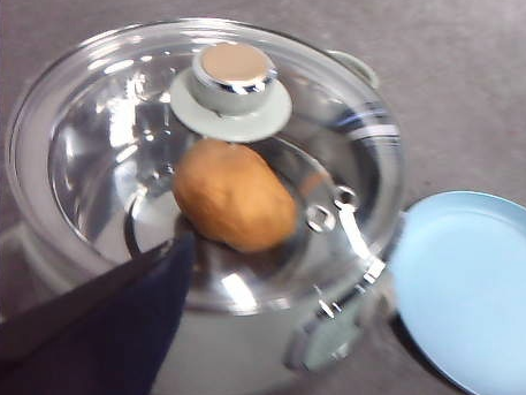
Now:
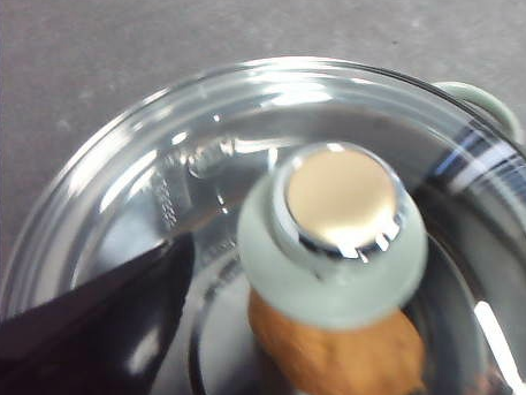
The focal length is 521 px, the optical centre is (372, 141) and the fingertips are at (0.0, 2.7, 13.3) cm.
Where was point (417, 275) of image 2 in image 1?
[281, 124]
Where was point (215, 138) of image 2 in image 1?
[163, 70]
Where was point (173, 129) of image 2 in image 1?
[141, 52]
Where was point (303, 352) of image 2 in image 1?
[209, 196]
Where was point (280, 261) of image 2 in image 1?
[197, 107]
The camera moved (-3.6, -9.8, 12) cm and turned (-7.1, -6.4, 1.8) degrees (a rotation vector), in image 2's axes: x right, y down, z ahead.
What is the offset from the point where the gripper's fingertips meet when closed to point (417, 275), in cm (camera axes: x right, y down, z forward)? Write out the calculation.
Match in image 1: (281, 124)
Lens distortion: small
With the camera's turn undone = (281, 124) rotated by (7.1, 6.4, -1.8) degrees = (338, 61)
Parallax in y = 61 - 275 = -214 px
Pixels from centre = 61 - 141 = -80 px
Depth = (focal length · move down - pixels from centre · move ahead) / parallax = (521 · (-9.8) - (-80) · 12) / (-214) = (-5105.8 - (-960)) / (-214) = -4145.8 / (-214) = 19.4 cm
Right of the camera = (x - centre x) · depth / focal length = (417 - 372) · 19.4 / 521 = 1.7 cm
Down from the camera = (y - centre y) · depth / focal length = (275 - 141) · 19.4 / 521 = 5.0 cm
Offset = (right, down, depth) - fingertips = (1.7, 5.0, 19.4) - (0.0, 2.7, 13.3) = (1.7, 2.3, 6.1) cm
Between the fingers? no
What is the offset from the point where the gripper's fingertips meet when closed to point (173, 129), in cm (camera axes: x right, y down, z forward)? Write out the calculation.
Match in image 1: (141, 52)
Lens distortion: small
With the camera's turn undone = (141, 52) rotated by (7.1, 6.4, -1.8) degrees = (199, -5)
Parallax in y = -5 - 129 = -134 px
Pixels from centre = -5 - 141 = -146 px
Depth = (focal length · move down - pixels from centre · move ahead) / parallax = (521 · (-9.8) - (-146) · 12) / (-134) = (-5105.8 - (-1752)) / (-134) = -3353.8 / (-134) = 25.0 cm
Right of the camera = (x - centre x) · depth / focal length = (173 - 372) · 25.0 / 521 = -9.5 cm
Down from the camera = (y - centre y) · depth / focal length = (129 - 141) · 25.0 / 521 = -0.6 cm
Offset = (right, down, depth) - fingertips = (-9.5, -0.6, 25.0) - (0.0, 2.7, 13.3) = (-9.5, -3.3, 11.7) cm
Between the fingers? no
